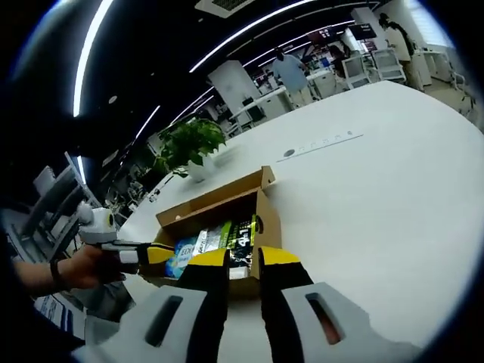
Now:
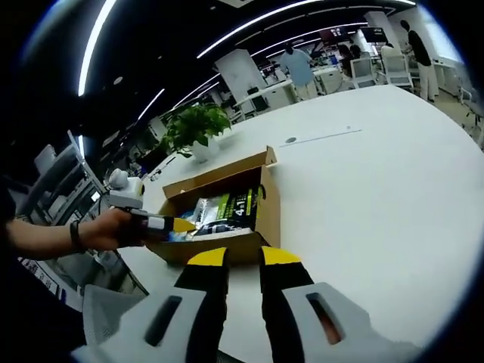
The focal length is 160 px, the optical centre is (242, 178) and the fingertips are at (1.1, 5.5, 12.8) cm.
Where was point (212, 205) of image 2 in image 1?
[213, 234]
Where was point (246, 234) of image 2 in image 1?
[241, 277]
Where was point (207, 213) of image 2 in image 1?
[209, 244]
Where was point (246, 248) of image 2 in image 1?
[245, 288]
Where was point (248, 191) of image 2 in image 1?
[251, 217]
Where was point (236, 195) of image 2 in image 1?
[238, 222]
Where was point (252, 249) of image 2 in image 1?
[251, 289]
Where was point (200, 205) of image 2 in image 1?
[202, 235]
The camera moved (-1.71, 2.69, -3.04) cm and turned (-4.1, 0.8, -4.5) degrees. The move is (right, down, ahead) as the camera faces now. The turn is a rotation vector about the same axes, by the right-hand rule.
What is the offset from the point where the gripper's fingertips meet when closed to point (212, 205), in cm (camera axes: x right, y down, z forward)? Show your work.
In image 1: (213, 234)
Lens distortion: too large to triangulate
Estimated depth ≈ 34.1 cm
Right of the camera ≈ -6.7 cm
Down from the camera ≈ 5.8 cm
Offset = (right, down, depth) - fingertips = (-6.7, 5.8, 34.1) - (1.1, 5.5, 12.8) = (-7.8, 0.3, 21.3) cm
Is that point where the fingertips would close? no
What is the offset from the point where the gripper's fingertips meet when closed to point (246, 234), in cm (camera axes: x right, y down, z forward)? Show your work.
In image 1: (241, 277)
Lens distortion: too large to triangulate
Estimated depth ≈ 18.9 cm
Right of the camera ≈ 0.5 cm
Down from the camera ≈ 6.8 cm
Offset = (right, down, depth) - fingertips = (0.5, 6.8, 18.9) - (1.1, 5.5, 12.8) = (-0.6, 1.3, 6.1) cm
Is that point where the fingertips would close? no
